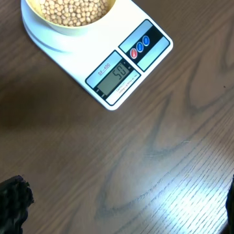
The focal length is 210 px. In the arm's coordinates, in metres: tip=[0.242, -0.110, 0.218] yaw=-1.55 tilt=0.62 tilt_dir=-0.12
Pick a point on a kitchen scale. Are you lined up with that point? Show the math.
Kitchen scale: at (145, 23)
Going straight down, the gripper lands at: (115, 163)
Error right in the picture: about 0.041 m
Error up in the picture: about 0.215 m
Picture right, in the arm's axes = (cos(yaw), sin(yaw)) = (cos(-1.55), sin(-1.55)) = (0.021, -1.000)
Picture up, in the arm's axes = (-sin(yaw), cos(yaw)) = (1.000, 0.021)
Move = error right * picture right + error up * picture up = 0.041 * (0.021, -1.000) + 0.215 * (1.000, 0.021) = (0.216, -0.036) m
Goal = tip + move = (0.242, -0.110) + (0.216, -0.036) = (0.458, -0.146) m
Distance to move = sqrt(0.216^2 + (-0.036)^2) = 0.219 m
Lined up (within 0.02 m)? 0.219 >= 0.02, so no
